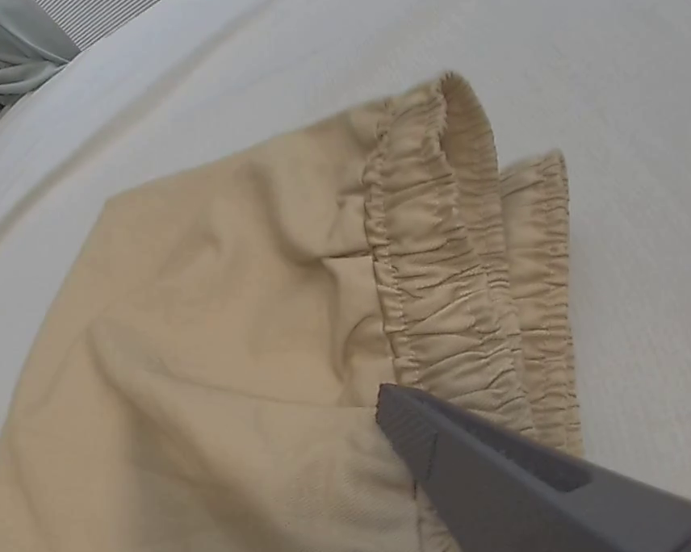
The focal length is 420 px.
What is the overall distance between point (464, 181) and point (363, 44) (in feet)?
0.693

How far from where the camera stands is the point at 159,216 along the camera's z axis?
0.214 metres

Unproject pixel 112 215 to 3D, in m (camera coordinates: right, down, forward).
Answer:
(-0.147, -0.035, 0.238)

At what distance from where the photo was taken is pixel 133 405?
13.6cm

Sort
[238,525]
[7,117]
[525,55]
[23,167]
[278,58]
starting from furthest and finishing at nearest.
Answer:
[7,117]
[23,167]
[278,58]
[525,55]
[238,525]

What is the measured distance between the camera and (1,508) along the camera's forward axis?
0.427 feet

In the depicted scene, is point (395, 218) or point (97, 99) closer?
point (395, 218)

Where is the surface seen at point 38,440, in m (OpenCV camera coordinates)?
(-0.121, 0.077, 0.143)

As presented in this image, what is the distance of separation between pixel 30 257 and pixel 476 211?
1.209 ft

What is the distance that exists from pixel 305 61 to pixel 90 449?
0.976 ft

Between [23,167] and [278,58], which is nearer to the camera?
[278,58]

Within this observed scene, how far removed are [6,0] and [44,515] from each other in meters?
1.180

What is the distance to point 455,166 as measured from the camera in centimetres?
12.5

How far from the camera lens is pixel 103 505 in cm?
12.0

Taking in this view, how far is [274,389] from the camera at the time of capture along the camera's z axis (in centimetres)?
12.6

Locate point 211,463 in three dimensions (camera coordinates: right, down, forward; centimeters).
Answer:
(-3.2, 5.1, 10.6)

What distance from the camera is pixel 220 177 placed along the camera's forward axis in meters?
0.187

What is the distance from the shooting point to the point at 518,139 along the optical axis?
19.0cm

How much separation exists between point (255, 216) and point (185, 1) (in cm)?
70.8

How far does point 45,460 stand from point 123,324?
6.7 cm

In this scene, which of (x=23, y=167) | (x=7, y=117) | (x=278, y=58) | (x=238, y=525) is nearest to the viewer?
(x=238, y=525)

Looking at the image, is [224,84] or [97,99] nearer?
[224,84]

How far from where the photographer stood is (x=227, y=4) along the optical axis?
1.598 ft
